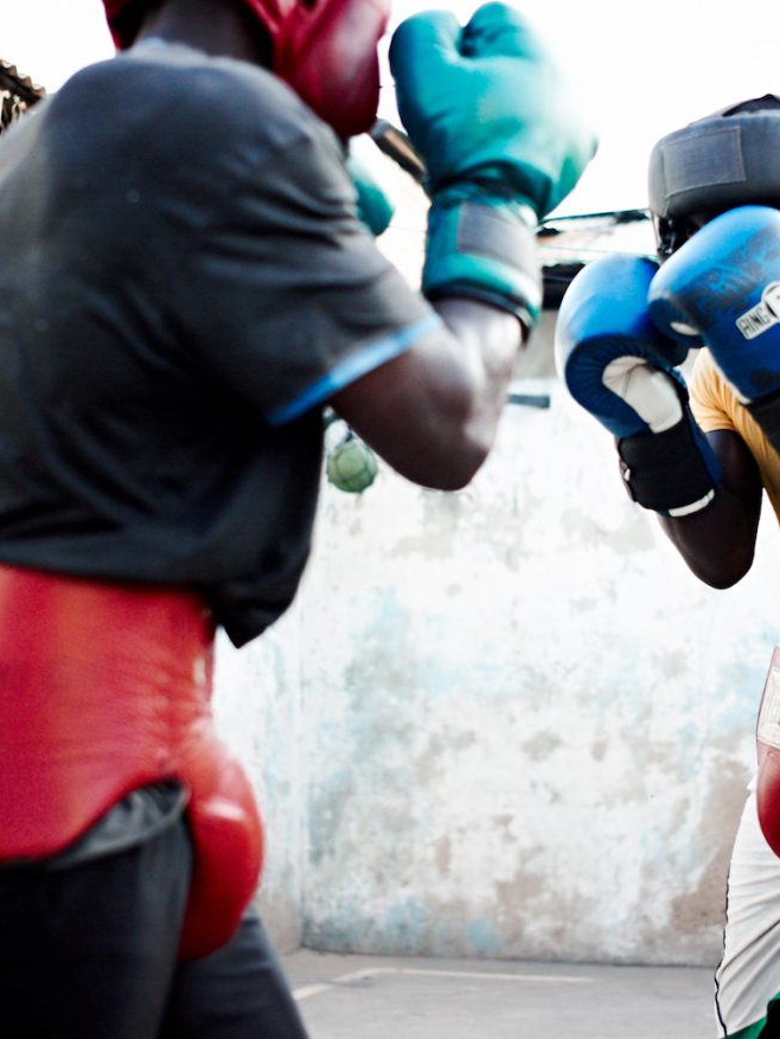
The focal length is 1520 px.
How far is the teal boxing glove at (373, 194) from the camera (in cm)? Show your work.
Endpoints: (346, 161), (387, 229)
Real span: about 8.5 cm
Span in the image = sqrt((387 - 346)^2 + (229 - 161)^2) = 79 px
Depth = focal length * real span / span in the image = 1520 * 8.5 / 79 = 163.5 cm
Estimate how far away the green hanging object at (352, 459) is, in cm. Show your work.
Endpoints: (332, 448), (371, 486)
Real span: about 28.0 cm
Span in the image = sqrt((371 - 332)^2 + (486 - 448)^2) = 54 px
Depth = focal length * real span / span in the image = 1520 * 28.0 / 54 = 788.1 cm
